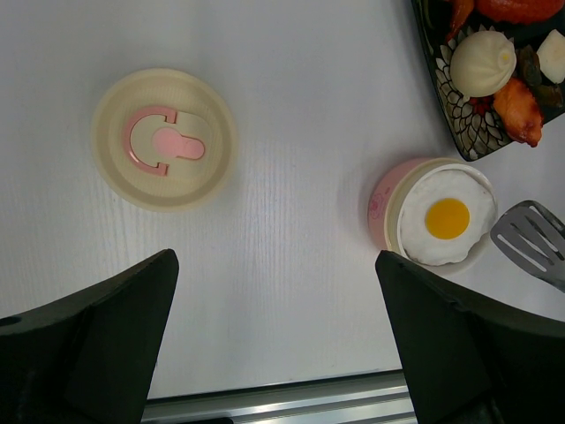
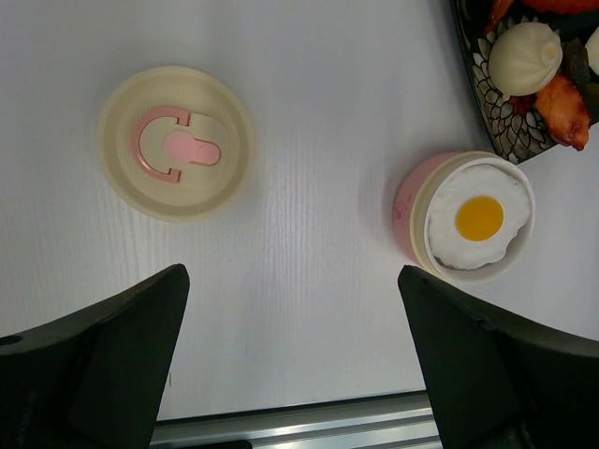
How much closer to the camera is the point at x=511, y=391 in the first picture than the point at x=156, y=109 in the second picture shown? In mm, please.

198 millimeters

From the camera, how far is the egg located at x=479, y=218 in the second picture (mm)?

305 millimeters

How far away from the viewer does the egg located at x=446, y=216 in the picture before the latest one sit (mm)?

317 millimeters

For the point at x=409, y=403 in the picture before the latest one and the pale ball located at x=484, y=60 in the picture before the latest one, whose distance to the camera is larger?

the point at x=409, y=403 in the picture before the latest one

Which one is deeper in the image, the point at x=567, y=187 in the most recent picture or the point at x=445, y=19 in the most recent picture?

the point at x=567, y=187 in the most recent picture

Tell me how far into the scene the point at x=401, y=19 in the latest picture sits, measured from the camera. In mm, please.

305 millimeters

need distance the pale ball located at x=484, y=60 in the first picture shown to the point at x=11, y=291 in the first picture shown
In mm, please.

460 millimeters

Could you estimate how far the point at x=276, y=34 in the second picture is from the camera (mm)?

286 millimeters

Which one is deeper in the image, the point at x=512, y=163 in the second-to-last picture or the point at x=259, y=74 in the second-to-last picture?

the point at x=512, y=163 in the second-to-last picture

